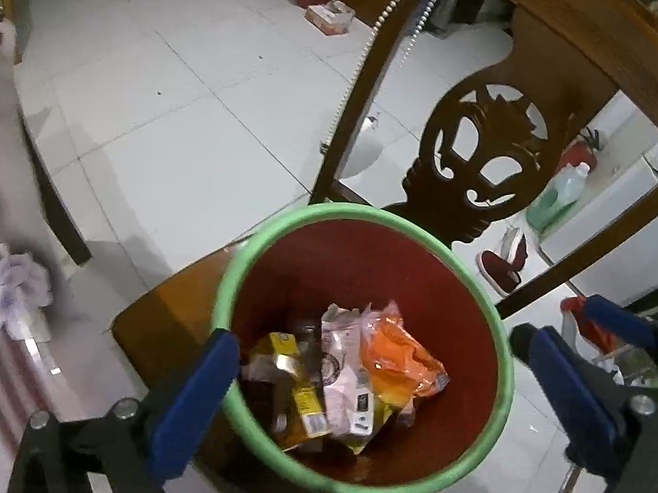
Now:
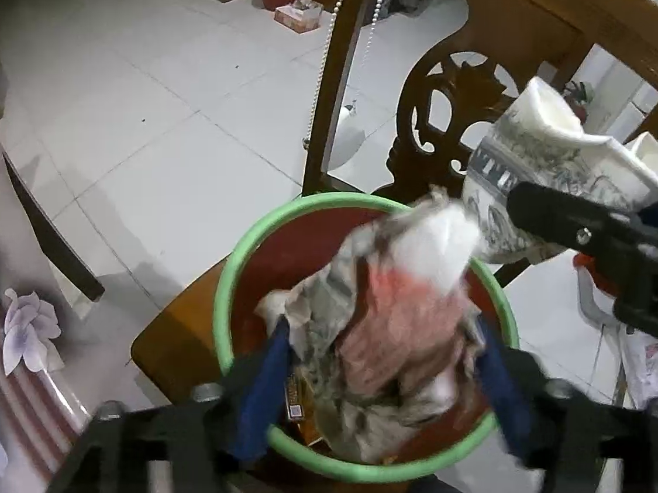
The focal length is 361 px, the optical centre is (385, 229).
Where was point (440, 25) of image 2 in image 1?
[468, 52]
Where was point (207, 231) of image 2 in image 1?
[204, 216]
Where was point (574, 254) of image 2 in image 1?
[564, 297]
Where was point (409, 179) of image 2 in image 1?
[422, 201]
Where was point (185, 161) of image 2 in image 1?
[194, 142]
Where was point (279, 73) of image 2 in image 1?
[301, 72]
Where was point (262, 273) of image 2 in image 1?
[264, 274]
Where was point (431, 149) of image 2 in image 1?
[450, 175]
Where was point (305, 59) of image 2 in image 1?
[329, 62]
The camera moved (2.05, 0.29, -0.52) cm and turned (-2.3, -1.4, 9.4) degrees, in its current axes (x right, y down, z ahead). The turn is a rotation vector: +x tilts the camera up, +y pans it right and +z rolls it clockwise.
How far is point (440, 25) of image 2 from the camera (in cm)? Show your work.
Match in image 1: (468, 52)
Lens distortion: too large to triangulate
Depth by eye ≈ 223.2 cm
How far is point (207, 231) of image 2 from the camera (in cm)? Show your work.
Match in image 1: (204, 216)
Lens distortion: too large to triangulate
Depth by eye ≈ 97.9 cm
